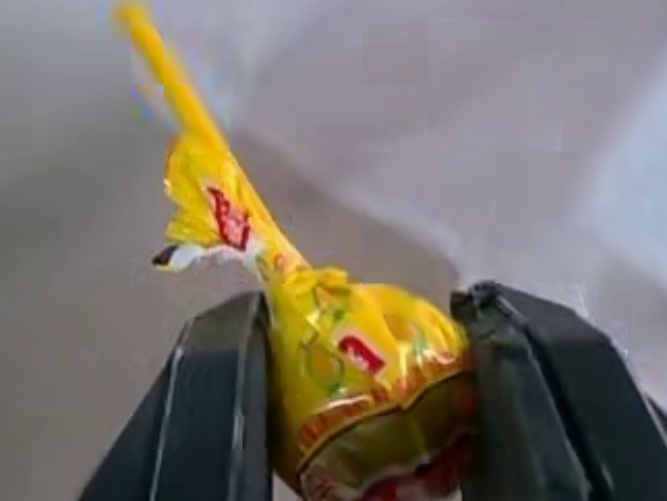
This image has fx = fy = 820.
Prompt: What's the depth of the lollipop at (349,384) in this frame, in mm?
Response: 80

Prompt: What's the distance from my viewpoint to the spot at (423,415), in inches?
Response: 3.2

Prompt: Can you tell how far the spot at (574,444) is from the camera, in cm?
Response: 6.6

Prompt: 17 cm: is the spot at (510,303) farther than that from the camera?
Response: no

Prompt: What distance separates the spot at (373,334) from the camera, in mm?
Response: 83

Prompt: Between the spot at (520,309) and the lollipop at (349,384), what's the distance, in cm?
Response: 1.9

